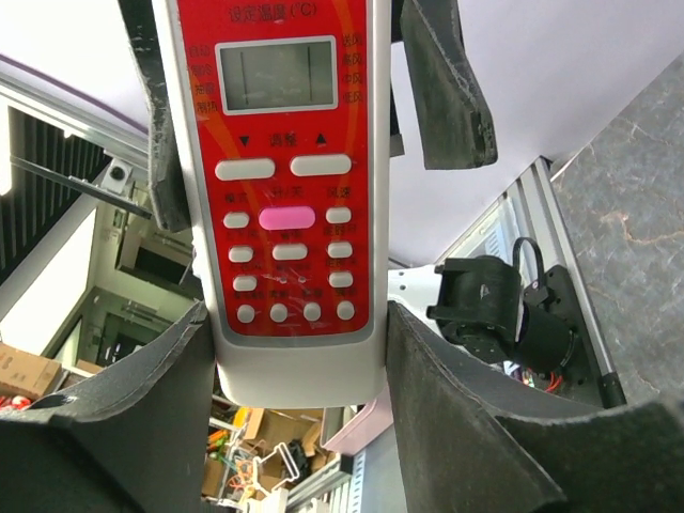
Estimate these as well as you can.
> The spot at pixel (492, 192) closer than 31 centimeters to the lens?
no
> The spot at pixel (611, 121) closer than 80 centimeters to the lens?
yes
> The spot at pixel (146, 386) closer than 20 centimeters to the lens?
yes
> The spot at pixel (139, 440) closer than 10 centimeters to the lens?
yes
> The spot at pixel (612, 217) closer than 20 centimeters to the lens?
no
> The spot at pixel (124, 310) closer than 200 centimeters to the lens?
no
